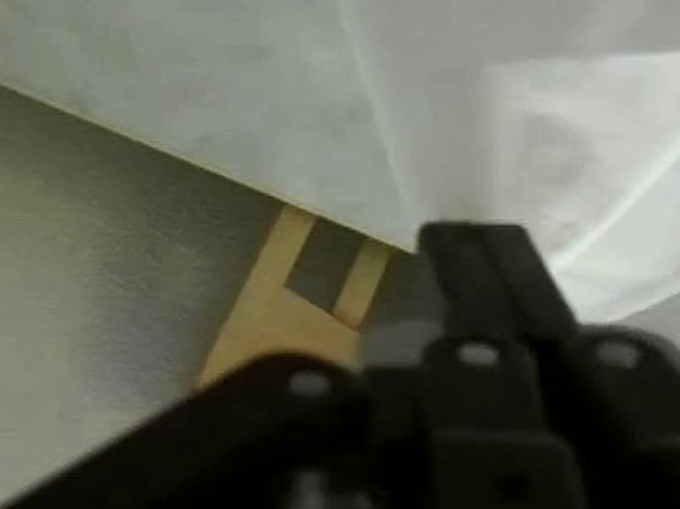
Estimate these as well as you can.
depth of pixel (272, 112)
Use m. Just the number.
0.790
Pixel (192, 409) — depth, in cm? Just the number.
11.7
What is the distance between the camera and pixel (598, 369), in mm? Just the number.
129
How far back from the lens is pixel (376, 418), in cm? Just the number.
12.6
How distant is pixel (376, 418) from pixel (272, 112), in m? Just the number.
0.675
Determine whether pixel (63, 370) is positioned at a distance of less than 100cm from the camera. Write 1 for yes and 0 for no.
1
